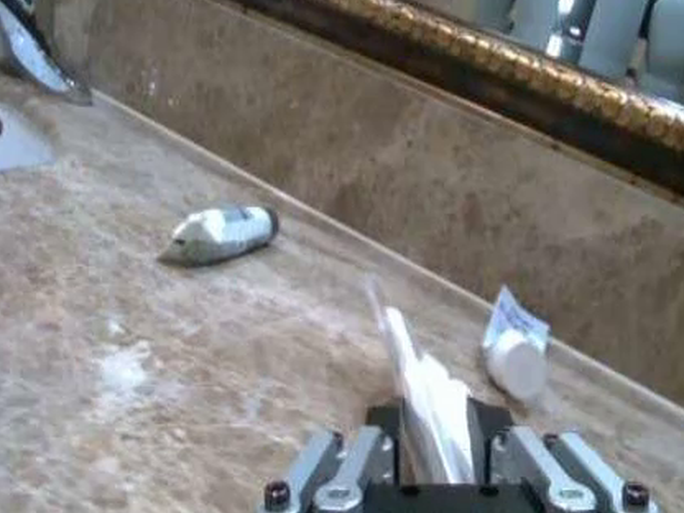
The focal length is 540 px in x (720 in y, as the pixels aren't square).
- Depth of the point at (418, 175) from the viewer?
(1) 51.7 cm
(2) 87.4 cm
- 1
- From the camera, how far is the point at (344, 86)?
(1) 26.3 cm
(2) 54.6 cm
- 2
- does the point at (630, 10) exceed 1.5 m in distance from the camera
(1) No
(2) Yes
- 1
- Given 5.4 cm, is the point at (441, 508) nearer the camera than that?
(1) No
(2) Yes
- 1
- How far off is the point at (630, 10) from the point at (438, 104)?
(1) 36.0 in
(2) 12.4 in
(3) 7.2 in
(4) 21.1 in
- 1
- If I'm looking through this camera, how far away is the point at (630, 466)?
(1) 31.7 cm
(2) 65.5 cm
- 1
